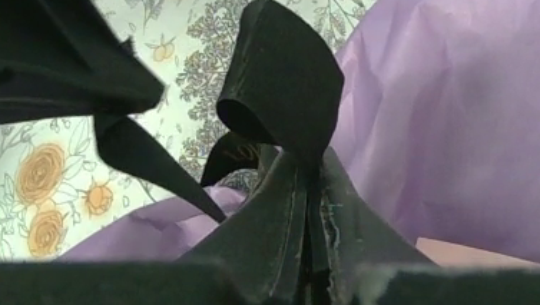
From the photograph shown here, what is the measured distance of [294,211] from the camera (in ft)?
0.33

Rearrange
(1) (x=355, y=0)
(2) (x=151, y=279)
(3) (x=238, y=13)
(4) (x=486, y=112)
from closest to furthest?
(2) (x=151, y=279)
(4) (x=486, y=112)
(1) (x=355, y=0)
(3) (x=238, y=13)

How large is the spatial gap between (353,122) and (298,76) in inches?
2.51

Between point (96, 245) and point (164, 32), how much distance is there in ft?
0.55

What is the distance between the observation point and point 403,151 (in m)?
0.18

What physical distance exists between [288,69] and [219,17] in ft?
0.81

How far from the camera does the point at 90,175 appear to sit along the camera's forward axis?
14.52 inches

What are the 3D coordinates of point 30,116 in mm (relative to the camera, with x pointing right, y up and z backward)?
(-80, 13, -214)

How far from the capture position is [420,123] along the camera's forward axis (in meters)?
0.18

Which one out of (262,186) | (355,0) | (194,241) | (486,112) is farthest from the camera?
(355,0)

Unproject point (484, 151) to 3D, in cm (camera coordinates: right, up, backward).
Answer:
(6.4, 0.0, -18.2)

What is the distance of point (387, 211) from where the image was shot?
7.27 inches

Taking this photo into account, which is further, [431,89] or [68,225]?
[68,225]

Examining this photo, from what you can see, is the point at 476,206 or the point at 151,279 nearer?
the point at 151,279

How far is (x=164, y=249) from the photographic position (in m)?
0.25

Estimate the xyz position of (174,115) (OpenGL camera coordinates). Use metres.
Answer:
(-0.053, 0.022, -0.353)

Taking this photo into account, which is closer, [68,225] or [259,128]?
[259,128]

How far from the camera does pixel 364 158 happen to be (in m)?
0.18

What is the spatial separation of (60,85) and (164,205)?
0.08 meters

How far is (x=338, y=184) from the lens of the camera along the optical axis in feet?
0.37

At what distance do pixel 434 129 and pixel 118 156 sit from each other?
0.12 m

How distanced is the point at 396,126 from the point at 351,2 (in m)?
0.16

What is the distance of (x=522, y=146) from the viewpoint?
0.587ft
